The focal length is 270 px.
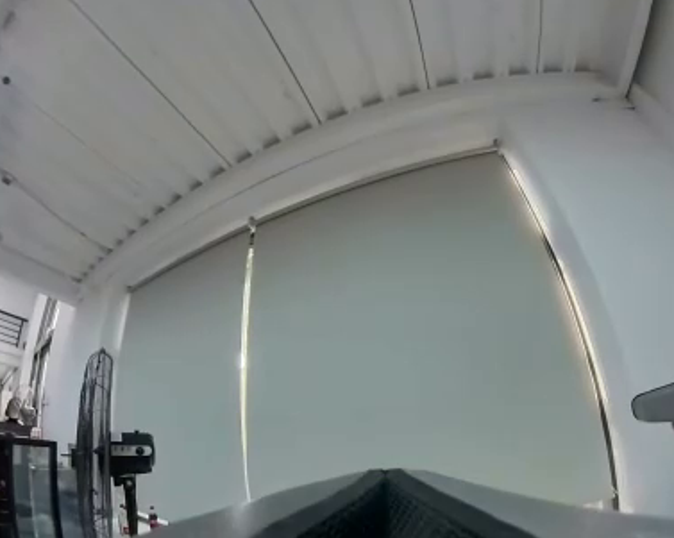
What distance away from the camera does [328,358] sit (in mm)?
1319

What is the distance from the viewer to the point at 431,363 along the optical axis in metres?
1.095

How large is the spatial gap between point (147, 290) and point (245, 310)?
147.0 cm

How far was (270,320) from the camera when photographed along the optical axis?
1592mm

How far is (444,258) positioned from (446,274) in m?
0.094

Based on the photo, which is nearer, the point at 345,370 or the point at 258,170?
the point at 345,370

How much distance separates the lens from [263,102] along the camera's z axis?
1.673 meters

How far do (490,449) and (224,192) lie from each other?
2.287 m

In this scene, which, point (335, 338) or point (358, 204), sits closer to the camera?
point (335, 338)

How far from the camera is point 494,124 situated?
1.455m

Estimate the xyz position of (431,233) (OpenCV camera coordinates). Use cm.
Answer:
(50.3, -20.8, 143.1)

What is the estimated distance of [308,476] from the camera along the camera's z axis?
1058 mm

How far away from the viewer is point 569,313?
37.03 inches

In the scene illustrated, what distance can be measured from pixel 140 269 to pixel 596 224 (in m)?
3.431

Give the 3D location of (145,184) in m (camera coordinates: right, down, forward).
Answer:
(-1.527, -0.738, 2.047)

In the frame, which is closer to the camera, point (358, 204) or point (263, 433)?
point (263, 433)

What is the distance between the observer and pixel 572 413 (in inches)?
29.04

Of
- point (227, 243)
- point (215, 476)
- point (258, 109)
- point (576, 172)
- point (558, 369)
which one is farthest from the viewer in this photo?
point (227, 243)

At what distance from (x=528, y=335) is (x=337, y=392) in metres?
0.940

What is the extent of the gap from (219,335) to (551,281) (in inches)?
77.26

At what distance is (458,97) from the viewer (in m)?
1.496

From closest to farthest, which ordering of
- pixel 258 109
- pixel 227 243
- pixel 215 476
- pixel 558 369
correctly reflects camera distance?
1. pixel 558 369
2. pixel 215 476
3. pixel 258 109
4. pixel 227 243

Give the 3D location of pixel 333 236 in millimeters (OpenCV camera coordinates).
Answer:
(-23, -198, 1698)
